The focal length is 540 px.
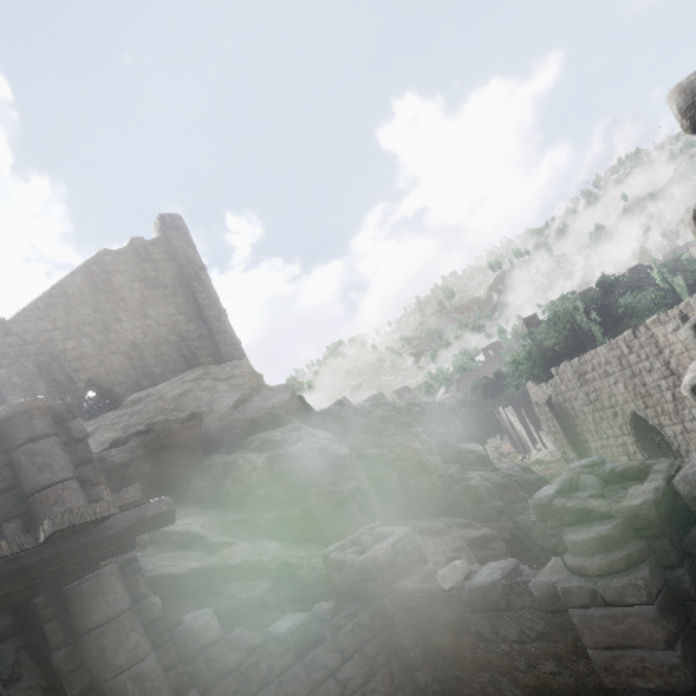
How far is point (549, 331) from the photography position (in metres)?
32.7

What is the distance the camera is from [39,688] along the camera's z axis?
6103 millimetres

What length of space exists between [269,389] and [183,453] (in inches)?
207

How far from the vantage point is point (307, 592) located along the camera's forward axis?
11.6 m

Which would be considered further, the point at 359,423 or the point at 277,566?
the point at 359,423

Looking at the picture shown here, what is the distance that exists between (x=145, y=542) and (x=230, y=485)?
3.49 metres

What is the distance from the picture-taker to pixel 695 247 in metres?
51.5

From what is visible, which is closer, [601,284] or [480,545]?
[480,545]

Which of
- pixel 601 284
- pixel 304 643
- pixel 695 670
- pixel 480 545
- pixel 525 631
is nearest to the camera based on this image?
pixel 695 670

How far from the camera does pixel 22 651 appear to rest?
6174 millimetres

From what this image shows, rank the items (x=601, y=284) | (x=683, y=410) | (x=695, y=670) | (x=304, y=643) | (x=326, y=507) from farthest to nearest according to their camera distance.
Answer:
(x=601, y=284) → (x=683, y=410) → (x=326, y=507) → (x=304, y=643) → (x=695, y=670)

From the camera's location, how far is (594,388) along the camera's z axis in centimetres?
2254

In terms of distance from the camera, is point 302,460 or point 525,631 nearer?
point 525,631

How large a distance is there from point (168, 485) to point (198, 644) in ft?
27.0

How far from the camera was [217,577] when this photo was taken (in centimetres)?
1074

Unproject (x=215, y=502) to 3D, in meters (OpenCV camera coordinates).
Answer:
(-3.63, 4.27, 14.39)

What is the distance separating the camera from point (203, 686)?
710cm

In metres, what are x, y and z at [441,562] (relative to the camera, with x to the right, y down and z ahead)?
(2.67, 6.17, 14.89)

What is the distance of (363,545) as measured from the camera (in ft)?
34.0

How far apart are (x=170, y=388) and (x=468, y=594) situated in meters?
14.0

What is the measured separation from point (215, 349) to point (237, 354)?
1.08 meters

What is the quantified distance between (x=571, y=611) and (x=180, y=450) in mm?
11568

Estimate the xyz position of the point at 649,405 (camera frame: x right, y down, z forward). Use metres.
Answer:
(11.22, 2.19, 19.88)
